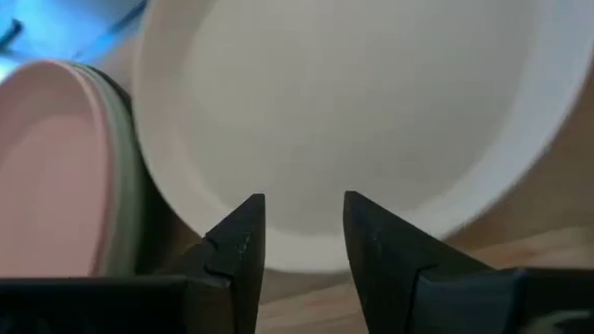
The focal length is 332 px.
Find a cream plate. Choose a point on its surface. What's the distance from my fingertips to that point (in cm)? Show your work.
Where the fingertips would meet: at (303, 207), depth ≈ 10.9 cm
Cream plate: at (349, 88), depth ≈ 16.1 cm
Ahead = object depth - fingertip depth = 16.1 - 10.9 = 5.2 cm
Right of the fingertips ≈ 2.8 cm
Down from the fingertips ≈ -4.9 cm
Distance = sqrt(ahead^2 + right^2 + down^2) = sqrt(5.2^2 + 2.8^2 + (-4.9)^2) = 7.7 cm
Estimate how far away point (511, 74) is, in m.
0.12
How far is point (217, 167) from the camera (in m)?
0.18
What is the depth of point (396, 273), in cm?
6.8
